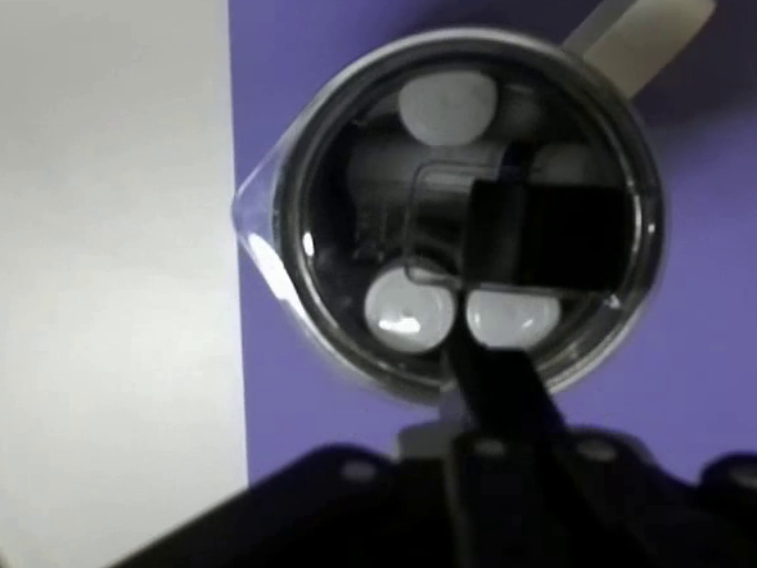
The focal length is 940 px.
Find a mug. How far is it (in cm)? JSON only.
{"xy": [473, 104], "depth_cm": 20.2}
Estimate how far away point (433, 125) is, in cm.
20.5
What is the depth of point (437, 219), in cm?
21.0
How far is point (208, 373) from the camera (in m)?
0.332
